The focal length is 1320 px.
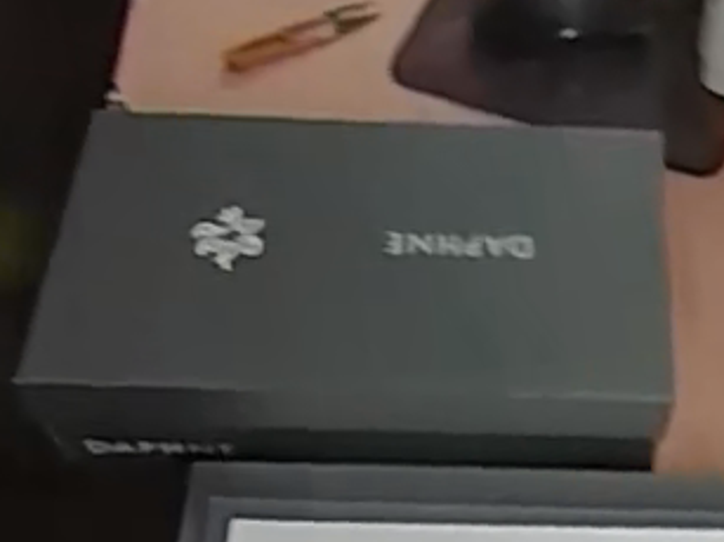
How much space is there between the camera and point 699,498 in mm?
639

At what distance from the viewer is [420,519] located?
0.665 metres

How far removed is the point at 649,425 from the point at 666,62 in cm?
27.0

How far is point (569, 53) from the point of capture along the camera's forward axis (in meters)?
0.802

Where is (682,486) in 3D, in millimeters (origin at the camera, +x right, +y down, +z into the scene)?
(155, 105, 633)

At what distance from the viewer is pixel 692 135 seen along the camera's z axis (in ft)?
2.557

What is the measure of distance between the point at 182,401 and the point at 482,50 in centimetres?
30.9

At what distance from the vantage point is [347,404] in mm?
623

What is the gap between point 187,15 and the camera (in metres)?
1.280

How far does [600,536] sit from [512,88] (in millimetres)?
281

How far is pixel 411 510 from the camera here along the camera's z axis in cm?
66.3

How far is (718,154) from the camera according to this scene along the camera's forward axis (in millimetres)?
780

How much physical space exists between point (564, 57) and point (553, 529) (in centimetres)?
29.7

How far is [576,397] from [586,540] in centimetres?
9.2

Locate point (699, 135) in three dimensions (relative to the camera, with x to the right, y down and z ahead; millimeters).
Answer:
(204, -81, 779)

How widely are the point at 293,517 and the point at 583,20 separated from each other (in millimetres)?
349

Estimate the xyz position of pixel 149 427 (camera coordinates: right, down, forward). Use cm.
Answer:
(-9.7, 7.3, 65.2)

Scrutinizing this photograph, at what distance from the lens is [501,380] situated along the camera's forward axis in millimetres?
612
